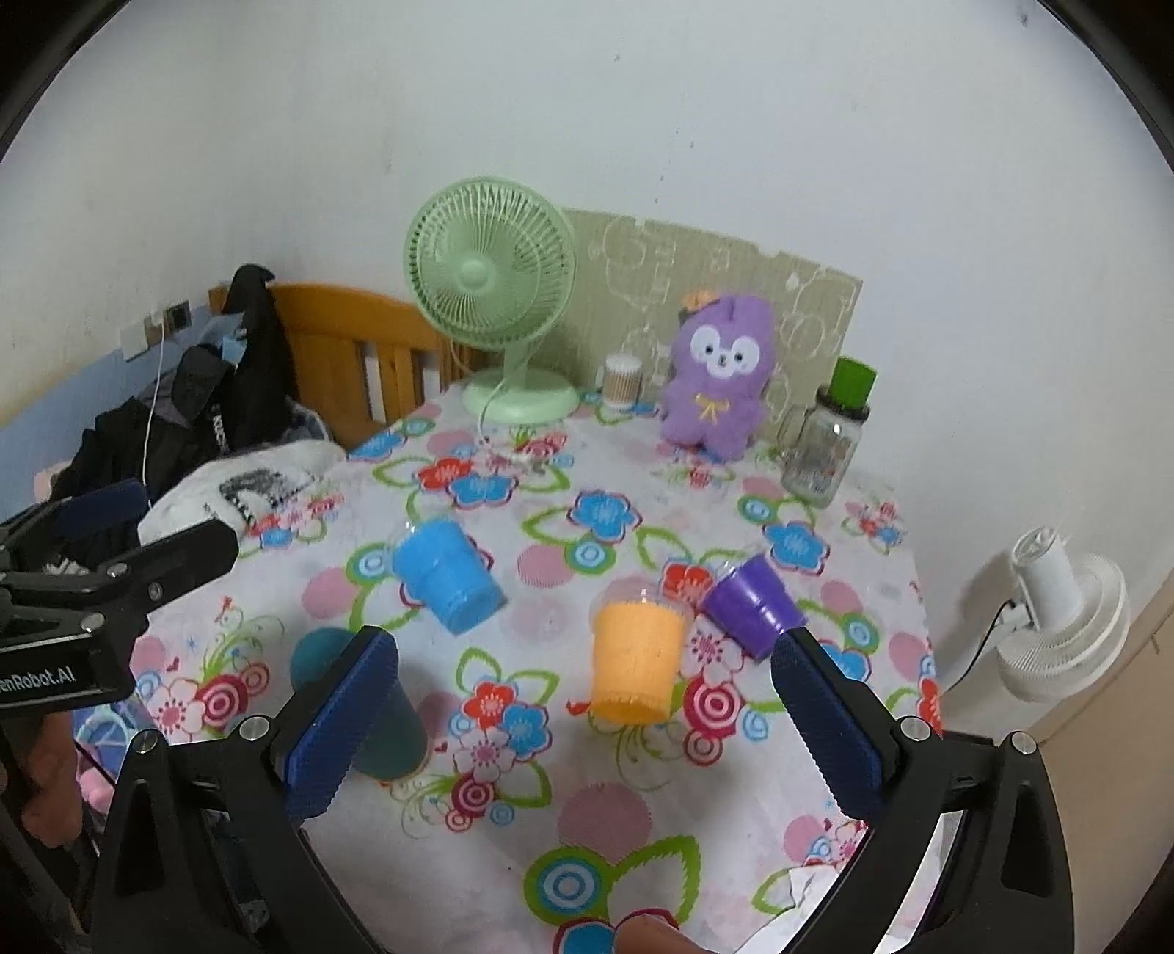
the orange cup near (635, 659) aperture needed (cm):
6.0
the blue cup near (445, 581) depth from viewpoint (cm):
31.8
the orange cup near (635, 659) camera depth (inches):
10.9
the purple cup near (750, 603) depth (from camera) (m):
0.330
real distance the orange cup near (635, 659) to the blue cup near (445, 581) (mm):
146
